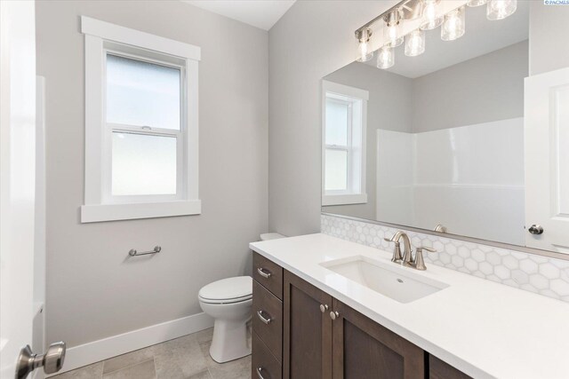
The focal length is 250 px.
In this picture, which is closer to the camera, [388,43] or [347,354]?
[347,354]

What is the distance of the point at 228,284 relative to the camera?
6.24 feet

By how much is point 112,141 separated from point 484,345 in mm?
2278

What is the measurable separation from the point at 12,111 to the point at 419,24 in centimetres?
149

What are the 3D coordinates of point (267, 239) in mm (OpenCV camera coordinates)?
(-153, 439, 2248)

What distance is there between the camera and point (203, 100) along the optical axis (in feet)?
7.00

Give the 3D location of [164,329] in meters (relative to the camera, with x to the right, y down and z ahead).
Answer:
(-0.93, 1.10, 1.99)

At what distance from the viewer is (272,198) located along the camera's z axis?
2.41m

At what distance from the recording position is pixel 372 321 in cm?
76

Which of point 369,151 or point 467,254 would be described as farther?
point 369,151

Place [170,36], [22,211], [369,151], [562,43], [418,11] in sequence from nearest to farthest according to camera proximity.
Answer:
[22,211], [562,43], [418,11], [369,151], [170,36]

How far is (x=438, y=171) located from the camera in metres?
1.16

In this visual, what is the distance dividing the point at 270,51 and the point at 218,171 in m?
1.25

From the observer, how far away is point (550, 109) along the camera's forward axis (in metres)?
0.83

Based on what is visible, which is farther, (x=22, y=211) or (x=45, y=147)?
(x=45, y=147)

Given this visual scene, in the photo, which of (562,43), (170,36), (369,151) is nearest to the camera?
(562,43)

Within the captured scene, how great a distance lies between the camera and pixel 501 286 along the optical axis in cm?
90

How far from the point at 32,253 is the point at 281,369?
1.09 meters

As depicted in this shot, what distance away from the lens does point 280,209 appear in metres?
2.29

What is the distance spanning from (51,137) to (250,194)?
4.76 feet

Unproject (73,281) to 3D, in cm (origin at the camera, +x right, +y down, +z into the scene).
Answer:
(-142, 62, 171)

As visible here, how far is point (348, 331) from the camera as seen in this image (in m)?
0.85

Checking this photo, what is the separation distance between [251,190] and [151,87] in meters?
1.18
